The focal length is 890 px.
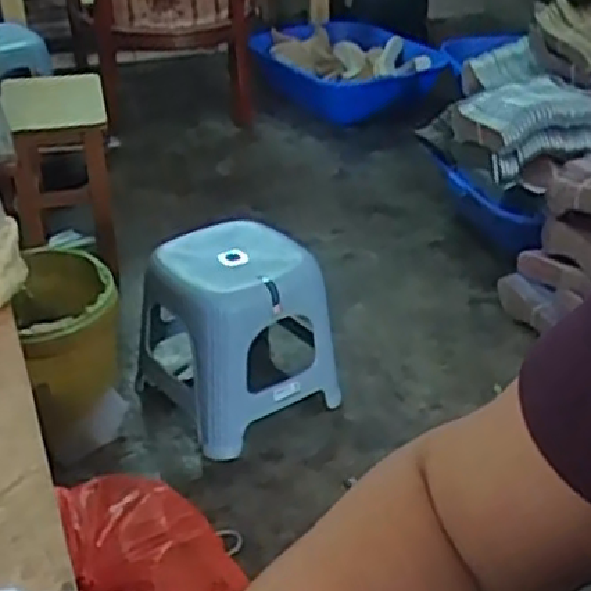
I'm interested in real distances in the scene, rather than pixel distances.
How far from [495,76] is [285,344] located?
0.88 meters

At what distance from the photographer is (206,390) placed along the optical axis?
150.8 cm

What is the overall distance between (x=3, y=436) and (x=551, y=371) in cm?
34.6

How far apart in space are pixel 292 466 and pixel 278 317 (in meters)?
0.26

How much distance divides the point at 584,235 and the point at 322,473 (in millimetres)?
772

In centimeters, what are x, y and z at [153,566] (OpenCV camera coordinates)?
(-16.8, 32.1, 104.2)

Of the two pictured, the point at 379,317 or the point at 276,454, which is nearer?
the point at 276,454

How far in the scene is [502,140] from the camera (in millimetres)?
1919

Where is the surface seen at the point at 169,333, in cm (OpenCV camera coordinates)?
(-24.7, 7.5, 174.8)

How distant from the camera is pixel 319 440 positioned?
62.33 inches

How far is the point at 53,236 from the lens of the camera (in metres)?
2.15

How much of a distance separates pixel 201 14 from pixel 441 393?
155.3 cm

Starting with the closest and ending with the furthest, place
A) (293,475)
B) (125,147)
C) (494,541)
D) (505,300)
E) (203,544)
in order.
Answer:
(494,541)
(203,544)
(293,475)
(505,300)
(125,147)

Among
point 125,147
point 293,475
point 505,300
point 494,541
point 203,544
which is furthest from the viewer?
point 125,147

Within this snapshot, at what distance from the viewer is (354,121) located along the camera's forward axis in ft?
9.64

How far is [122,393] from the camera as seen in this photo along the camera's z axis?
164.3 centimetres

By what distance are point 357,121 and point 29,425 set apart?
2496 mm

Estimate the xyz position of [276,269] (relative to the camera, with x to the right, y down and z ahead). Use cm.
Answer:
(-3.3, -4.5, 157.3)

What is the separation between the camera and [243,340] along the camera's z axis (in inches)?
59.35

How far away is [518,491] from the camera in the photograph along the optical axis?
1.181 feet

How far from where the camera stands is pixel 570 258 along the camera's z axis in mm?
1856

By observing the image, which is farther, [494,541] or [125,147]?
[125,147]

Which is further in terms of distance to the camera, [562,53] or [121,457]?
[562,53]
